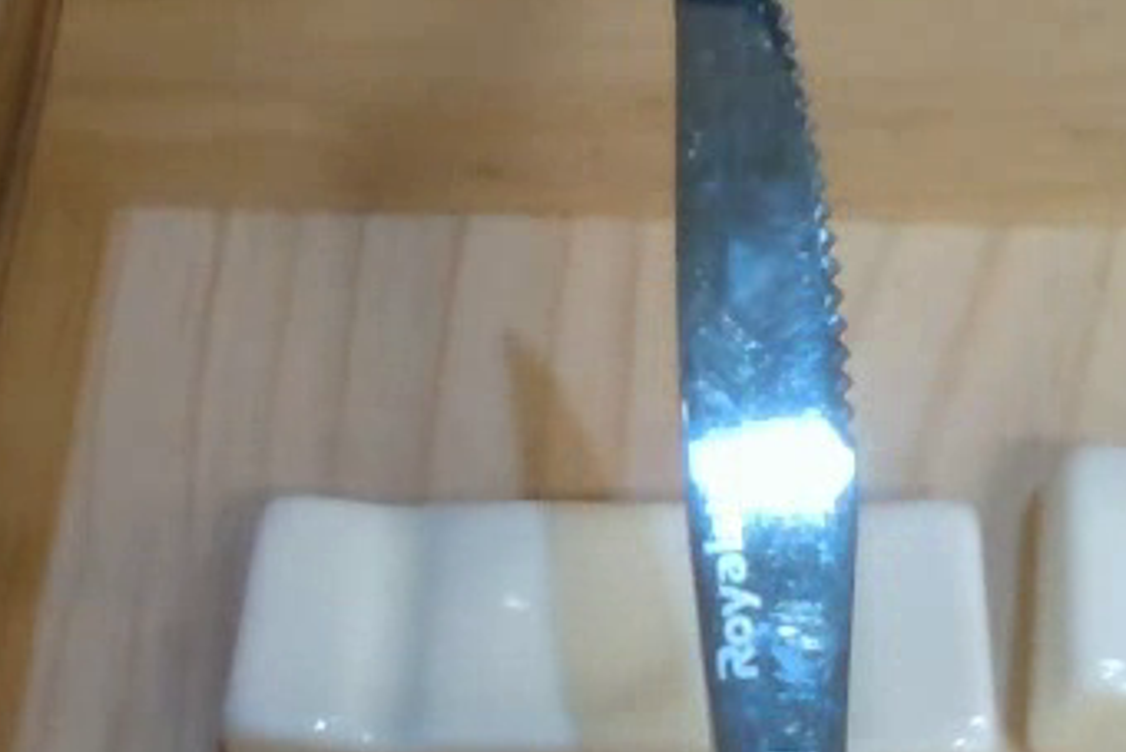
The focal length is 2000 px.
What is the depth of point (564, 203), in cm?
32.5
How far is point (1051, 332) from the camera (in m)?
0.310
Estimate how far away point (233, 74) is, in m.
0.304
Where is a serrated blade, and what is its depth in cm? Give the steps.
Location: (756, 306)
Opposite edges: (683, 464), (855, 457)
Apparent size = sqrt((855 - 683)**2 + (464 - 457)**2) = 172 px
Actual size ~ 1.5 cm
Distance from the camera = focal length * actual size / apparent size = 2000 * 1.5 / 172 = 17.4 cm
